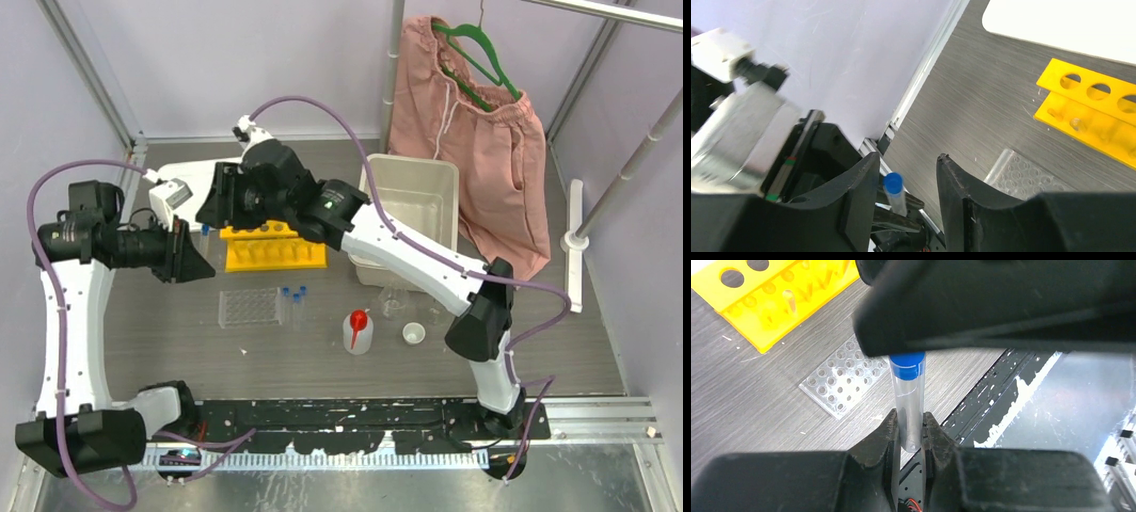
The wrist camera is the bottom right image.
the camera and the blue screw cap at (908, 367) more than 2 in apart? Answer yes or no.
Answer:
Yes.
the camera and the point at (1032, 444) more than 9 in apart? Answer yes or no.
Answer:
Yes.
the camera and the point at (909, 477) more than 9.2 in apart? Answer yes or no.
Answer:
Yes.
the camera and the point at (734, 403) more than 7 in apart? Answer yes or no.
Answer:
Yes.
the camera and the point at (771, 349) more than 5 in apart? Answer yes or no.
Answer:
Yes.
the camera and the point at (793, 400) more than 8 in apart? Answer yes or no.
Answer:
Yes.
